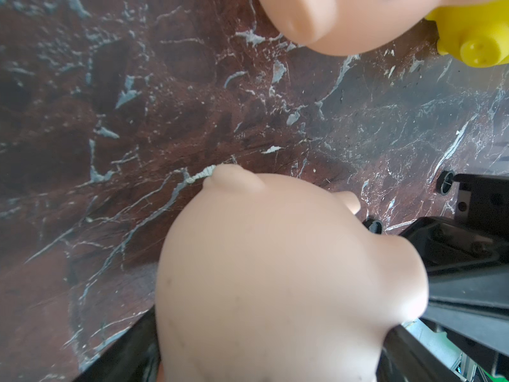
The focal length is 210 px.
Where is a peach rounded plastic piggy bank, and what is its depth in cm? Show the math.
Position in the image: (325, 292)
Edges: (157, 273), (425, 273)
Size in the image = 425 - 157 = 268 px
Actual size ≈ 9.4 cm
Distance from the camera = focal length × actual size / size in the image = 210 × 9.4 / 268 = 7.4 cm
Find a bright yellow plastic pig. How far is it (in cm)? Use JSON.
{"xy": [493, 33], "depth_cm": 16.1}
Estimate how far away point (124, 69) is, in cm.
10.7
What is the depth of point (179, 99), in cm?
12.2
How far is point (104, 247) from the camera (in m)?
0.12
